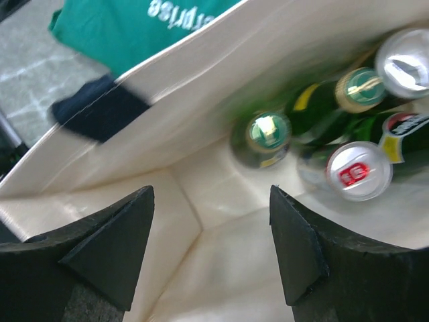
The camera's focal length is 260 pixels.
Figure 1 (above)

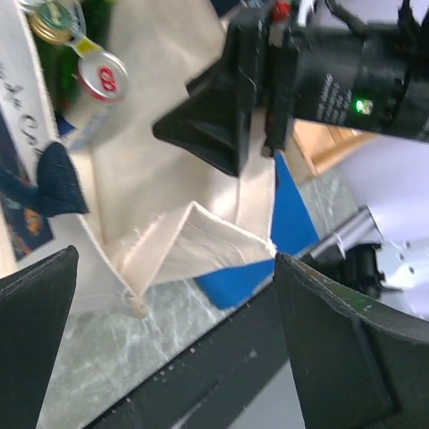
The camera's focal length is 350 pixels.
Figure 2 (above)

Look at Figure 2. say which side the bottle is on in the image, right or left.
left
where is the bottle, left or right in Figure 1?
right
